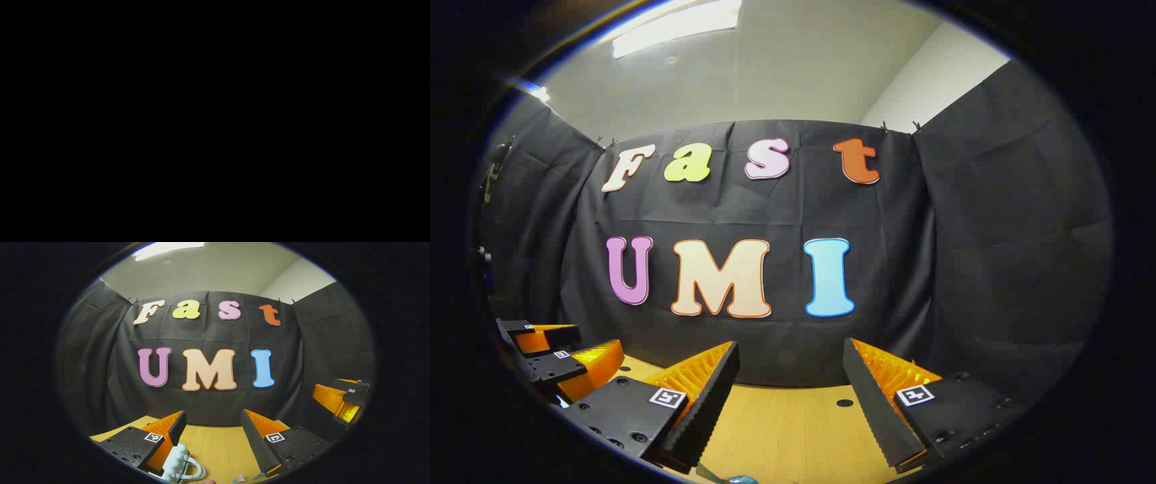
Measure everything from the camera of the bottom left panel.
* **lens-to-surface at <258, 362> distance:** 68.4 cm
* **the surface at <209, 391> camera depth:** 67.1 cm
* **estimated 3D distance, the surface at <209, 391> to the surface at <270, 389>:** 42.0 cm
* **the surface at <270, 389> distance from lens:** 66.0 cm
